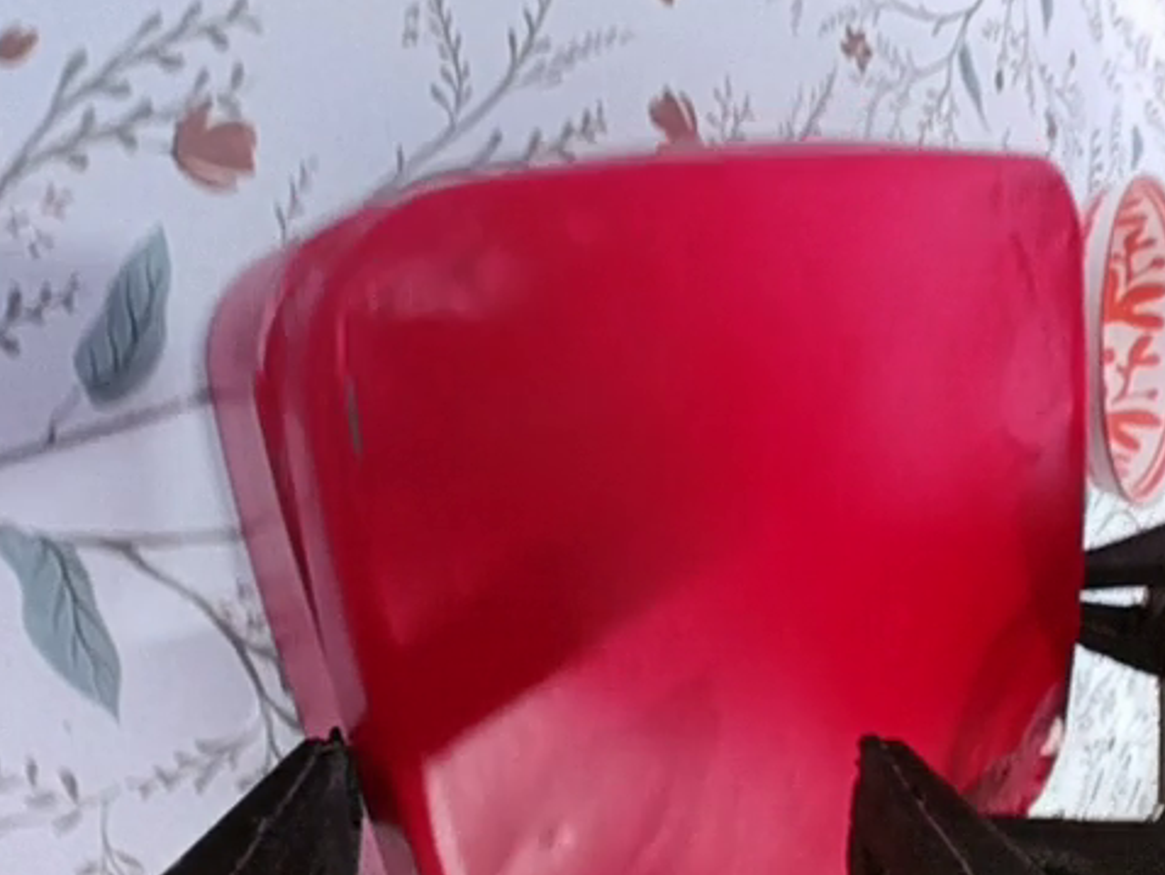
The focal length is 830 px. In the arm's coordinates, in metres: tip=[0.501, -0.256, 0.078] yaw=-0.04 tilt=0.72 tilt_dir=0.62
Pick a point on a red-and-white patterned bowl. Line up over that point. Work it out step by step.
Red-and-white patterned bowl: at (1139, 279)
Spot straight below the gripper: (565, 757)
Gap right in the image: about 0.280 m
Gap up in the image: about 0.080 m
Image right, in the arm's axes = (cos(yaw), sin(yaw)) = (cos(-0.04), sin(-0.04)) = (0.999, -0.040)
Image up, in the arm's axes = (-sin(yaw), cos(yaw)) = (0.040, 0.999)
Move = gap right * image right + gap up * image up = 0.280 * (0.999, -0.040) + 0.080 * (0.040, 0.999) = (0.283, 0.069) m
Goal = tip + move = (0.501, -0.256) + (0.283, 0.069) = (0.784, -0.187) m
Distance to move = sqrt(0.283^2 + 0.069^2) = 0.291 m
Lined up already (within 0.02 m)? 0.291 >= 0.02, so no
